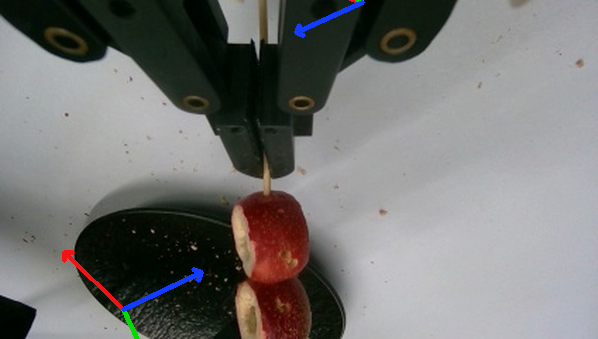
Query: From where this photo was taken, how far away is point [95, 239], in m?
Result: 0.208
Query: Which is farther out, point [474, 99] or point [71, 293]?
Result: point [71, 293]
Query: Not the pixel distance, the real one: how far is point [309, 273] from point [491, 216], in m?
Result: 0.110
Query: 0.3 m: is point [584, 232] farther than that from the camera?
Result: No.
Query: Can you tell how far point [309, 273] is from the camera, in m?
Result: 0.190
